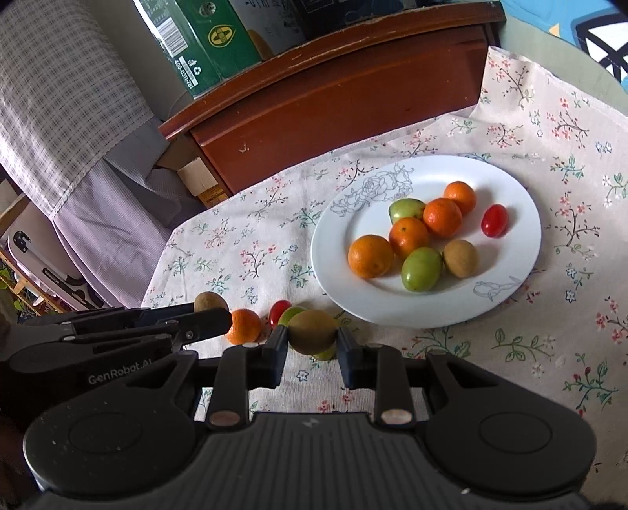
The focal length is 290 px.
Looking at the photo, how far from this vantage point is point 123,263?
58.0cm

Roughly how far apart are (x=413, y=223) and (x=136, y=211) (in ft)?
1.770

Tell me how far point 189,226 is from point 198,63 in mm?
259

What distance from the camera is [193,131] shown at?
365 mm

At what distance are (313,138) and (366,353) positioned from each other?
13.48 inches

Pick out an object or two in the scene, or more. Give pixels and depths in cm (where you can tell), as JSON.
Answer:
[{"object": "orange mandarin", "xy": [243, 326], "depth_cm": 23.3}, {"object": "white plate", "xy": [341, 251]}, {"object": "red cherry tomato", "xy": [280, 309], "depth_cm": 23.8}, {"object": "greenish-brown kiwi", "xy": [313, 330], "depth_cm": 13.9}]

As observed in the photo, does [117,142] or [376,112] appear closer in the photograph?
[376,112]

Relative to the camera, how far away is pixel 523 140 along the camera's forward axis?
0.831ft

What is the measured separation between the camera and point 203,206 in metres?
0.638

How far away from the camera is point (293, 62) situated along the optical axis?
281 millimetres

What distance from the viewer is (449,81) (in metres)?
0.294

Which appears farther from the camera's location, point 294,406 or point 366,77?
point 366,77

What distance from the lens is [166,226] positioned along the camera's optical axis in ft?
1.934

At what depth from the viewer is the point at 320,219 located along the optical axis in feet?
0.959

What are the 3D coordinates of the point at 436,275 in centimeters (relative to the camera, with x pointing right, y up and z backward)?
(8.6, -0.8, -18.7)

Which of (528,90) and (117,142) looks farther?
(117,142)

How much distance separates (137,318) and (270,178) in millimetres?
294

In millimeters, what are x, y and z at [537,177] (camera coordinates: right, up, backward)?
(225, 86, -216)
